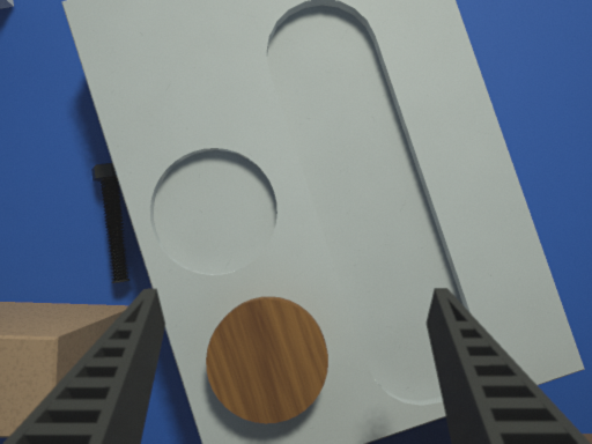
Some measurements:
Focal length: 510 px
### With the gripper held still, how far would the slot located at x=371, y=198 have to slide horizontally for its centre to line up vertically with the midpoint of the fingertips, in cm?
4.4 centimetres

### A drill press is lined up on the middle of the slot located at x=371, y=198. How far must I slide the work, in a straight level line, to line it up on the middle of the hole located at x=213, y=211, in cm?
5.8 centimetres

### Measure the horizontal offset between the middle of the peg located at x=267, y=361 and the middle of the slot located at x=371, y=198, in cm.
6.8 centimetres

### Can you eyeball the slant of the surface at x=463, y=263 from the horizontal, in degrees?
0 degrees

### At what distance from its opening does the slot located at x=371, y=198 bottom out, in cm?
0.5 centimetres

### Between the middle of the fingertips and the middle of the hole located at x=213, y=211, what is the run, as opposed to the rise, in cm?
4.1 centimetres

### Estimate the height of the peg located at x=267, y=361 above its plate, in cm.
1.1 centimetres

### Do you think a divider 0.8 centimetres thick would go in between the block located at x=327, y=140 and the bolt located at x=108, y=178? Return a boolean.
false

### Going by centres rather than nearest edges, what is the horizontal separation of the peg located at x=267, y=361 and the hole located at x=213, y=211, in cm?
5.6 centimetres

